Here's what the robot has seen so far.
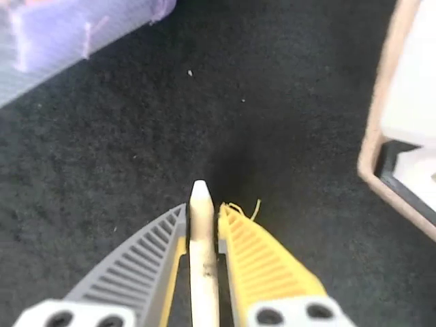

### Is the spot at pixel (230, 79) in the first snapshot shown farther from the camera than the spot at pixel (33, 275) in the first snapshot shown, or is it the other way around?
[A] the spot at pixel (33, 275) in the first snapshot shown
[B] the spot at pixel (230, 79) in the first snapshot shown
[A] the spot at pixel (33, 275) in the first snapshot shown

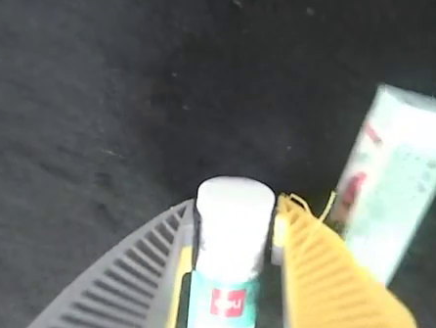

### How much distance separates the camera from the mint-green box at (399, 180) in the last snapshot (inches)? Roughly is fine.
4 inches.

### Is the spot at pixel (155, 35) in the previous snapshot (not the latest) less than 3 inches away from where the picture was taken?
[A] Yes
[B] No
[B] No

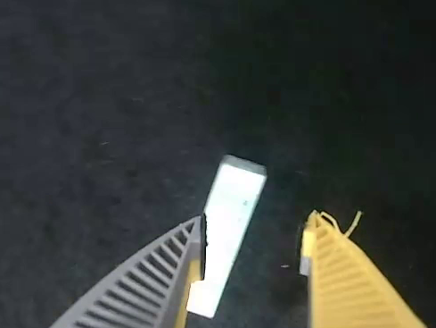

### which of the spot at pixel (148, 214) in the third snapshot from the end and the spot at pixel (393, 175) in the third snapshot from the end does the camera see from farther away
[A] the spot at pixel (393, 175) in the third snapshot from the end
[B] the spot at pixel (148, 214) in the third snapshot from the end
[B] the spot at pixel (148, 214) in the third snapshot from the end

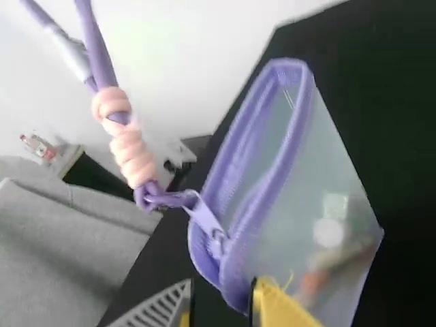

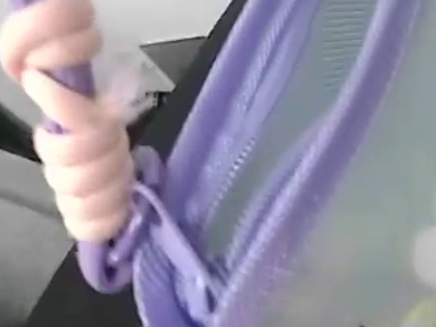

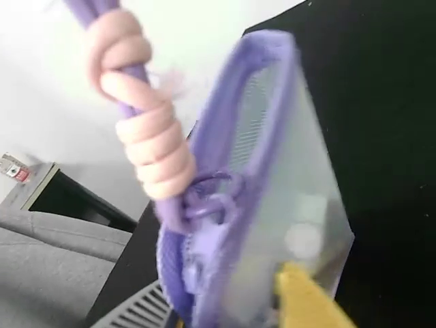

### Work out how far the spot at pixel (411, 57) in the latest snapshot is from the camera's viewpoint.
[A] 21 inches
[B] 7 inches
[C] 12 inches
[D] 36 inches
[C] 12 inches

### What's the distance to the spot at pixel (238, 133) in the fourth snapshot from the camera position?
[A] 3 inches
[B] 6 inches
[B] 6 inches

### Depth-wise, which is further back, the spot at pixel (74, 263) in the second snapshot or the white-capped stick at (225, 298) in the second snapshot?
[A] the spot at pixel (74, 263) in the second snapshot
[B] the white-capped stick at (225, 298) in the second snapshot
[A] the spot at pixel (74, 263) in the second snapshot

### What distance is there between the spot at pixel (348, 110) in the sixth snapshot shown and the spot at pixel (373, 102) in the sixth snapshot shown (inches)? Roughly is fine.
1 inch.

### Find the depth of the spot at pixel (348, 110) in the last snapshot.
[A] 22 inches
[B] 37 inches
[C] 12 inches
[C] 12 inches

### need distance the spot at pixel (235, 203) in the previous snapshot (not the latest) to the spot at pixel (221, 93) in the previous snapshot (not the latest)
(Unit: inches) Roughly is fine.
1 inch.

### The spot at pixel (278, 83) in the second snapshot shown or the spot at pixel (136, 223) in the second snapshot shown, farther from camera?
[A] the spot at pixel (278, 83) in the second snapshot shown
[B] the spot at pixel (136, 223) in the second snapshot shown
[B] the spot at pixel (136, 223) in the second snapshot shown

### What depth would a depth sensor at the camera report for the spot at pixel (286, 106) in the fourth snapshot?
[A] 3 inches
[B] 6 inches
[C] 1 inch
[B] 6 inches

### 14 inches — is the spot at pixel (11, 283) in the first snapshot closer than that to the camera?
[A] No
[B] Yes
[B] Yes

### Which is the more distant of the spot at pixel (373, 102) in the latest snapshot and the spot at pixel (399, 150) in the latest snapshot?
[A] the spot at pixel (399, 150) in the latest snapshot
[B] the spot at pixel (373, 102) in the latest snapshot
[B] the spot at pixel (373, 102) in the latest snapshot

